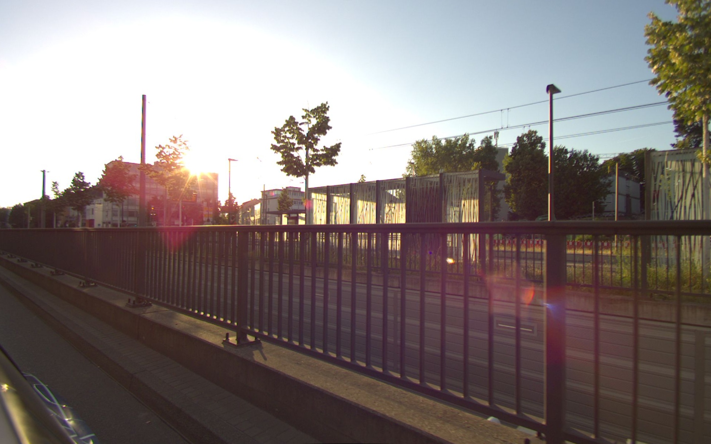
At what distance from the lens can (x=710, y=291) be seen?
571 cm

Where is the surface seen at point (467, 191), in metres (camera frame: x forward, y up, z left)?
(10.46, 0.79, -3.34)

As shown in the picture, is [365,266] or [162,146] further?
[162,146]

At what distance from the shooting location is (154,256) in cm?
440

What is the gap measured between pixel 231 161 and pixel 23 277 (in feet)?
35.8

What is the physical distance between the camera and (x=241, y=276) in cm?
1229

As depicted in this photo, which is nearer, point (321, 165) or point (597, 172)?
point (321, 165)

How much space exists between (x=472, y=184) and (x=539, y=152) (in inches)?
2231

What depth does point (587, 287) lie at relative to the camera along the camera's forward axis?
21.3 ft

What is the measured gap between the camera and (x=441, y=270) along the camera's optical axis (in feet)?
28.8

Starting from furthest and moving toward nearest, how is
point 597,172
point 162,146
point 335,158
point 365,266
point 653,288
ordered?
point 597,172
point 162,146
point 335,158
point 365,266
point 653,288

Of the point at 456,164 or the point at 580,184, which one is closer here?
the point at 580,184

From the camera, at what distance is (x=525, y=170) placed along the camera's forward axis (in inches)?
2352

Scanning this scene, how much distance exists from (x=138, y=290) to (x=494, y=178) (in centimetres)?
1742

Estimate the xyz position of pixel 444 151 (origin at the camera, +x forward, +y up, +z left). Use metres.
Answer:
(70.43, 12.74, -17.97)

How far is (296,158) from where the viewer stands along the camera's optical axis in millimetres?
13015

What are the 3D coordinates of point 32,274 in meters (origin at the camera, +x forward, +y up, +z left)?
(8.93, -1.27, 7.69)

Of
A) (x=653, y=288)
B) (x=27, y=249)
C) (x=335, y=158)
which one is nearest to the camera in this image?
(x=653, y=288)

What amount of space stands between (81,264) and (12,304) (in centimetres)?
199

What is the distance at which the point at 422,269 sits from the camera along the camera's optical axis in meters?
8.51

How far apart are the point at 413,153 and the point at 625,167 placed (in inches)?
1540

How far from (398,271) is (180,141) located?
51.1ft

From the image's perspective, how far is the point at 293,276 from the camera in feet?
34.8
